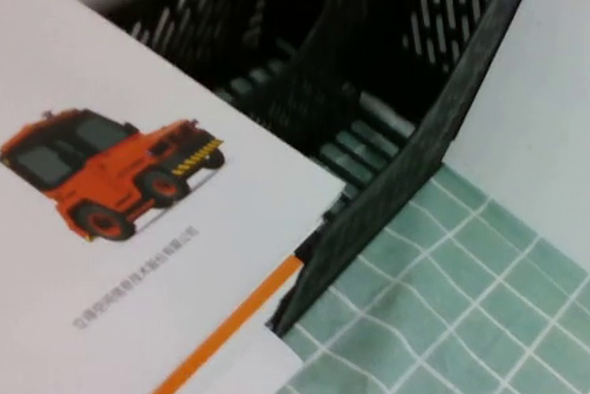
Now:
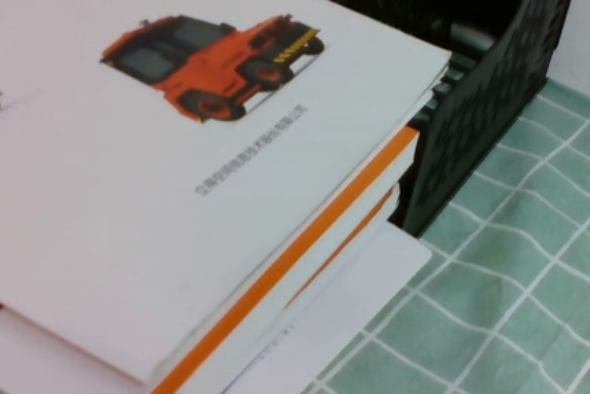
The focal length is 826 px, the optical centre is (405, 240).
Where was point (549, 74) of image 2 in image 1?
[445, 160]
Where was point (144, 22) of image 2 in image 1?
[47, 114]
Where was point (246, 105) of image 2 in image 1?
[137, 222]
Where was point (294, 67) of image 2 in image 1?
[191, 182]
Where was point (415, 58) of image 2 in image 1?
[309, 185]
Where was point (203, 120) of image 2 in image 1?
[92, 237]
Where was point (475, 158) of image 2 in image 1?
[361, 244]
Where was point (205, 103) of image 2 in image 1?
[96, 218]
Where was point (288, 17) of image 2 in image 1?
[194, 122]
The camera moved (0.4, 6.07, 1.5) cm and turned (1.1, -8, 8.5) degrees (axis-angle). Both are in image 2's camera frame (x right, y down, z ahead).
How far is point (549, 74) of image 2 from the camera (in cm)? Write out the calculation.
Match in image 1: (445, 160)
Lens distortion: small
Corrected for the turn = (445, 160) rotated by (-1.1, 8, -8.5) degrees = (550, 161)
Disparity in y = 161 - 74 = 87 px
Pixels from centre = 161 - 240 = -79 px
Depth = (focal length * move down - pixels from centre * move ahead) / disparity = (826 * 6.07 - (-79) * 1.5) / 87 = (5013.82 - (-118.5)) / 87 = 5132.32 / 87 = 59.0 cm
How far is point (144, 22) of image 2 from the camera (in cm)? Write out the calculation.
Match in image 1: (47, 114)
Lens distortion: small
Corrected for the turn = (47, 114) rotated by (-1.1, 8, -8.5) degrees = (165, 179)
Disparity in y = 179 - 22 = 157 px
Pixels from centre = 179 - 240 = -61 px
Depth = (focal length * move down - pixels from centre * move ahead) / disparity = (826 * 6.07 - (-61) * 1.5) / 157 = (5013.82 - (-91.5)) / 157 = 5105.32 / 157 = 32.5 cm
